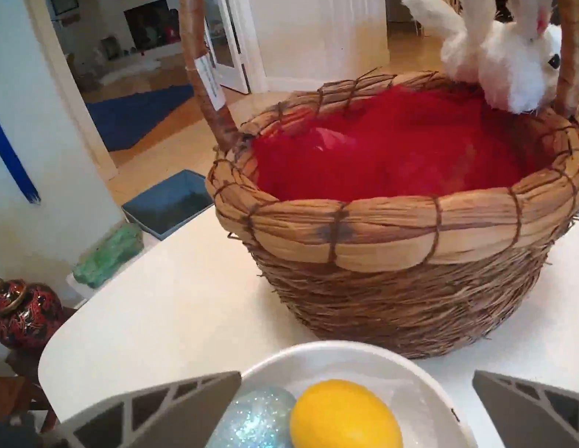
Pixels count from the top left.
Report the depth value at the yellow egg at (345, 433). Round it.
12cm.

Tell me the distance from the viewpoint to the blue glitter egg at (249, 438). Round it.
15cm.

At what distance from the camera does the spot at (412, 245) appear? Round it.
14cm.

